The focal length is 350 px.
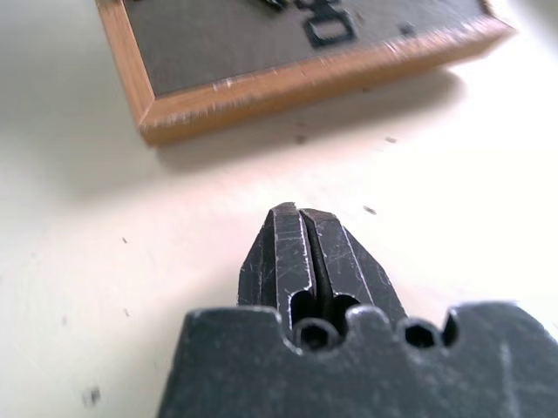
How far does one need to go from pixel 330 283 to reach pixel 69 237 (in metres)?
0.101

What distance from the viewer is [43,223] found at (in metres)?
0.124

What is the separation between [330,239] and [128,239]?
8.0 cm

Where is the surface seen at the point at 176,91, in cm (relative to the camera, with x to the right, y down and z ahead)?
(-3.7, -4.4, 12.9)

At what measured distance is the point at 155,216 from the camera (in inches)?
5.01

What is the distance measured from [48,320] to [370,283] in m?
0.101

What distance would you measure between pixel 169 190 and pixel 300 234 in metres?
0.074

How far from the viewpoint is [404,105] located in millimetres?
158

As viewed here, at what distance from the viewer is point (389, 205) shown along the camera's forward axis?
0.133 metres

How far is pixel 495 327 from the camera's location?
0.050 m

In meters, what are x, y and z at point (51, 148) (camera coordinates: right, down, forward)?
(-0.091, -0.025, 0.139)

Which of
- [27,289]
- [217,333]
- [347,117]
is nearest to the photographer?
[217,333]

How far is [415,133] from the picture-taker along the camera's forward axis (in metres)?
0.150

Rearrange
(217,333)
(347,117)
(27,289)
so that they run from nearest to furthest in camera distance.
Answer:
(217,333), (27,289), (347,117)

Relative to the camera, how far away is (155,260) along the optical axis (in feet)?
0.391

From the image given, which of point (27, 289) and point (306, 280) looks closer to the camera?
point (306, 280)

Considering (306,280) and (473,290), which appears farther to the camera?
(473,290)

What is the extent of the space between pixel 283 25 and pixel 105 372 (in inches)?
5.58

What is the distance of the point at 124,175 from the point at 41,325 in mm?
59

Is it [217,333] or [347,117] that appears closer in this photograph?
[217,333]

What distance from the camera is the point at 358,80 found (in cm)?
14.1

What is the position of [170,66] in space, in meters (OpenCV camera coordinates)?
(-0.040, -0.055, 0.132)

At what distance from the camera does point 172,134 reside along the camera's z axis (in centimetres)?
13.3
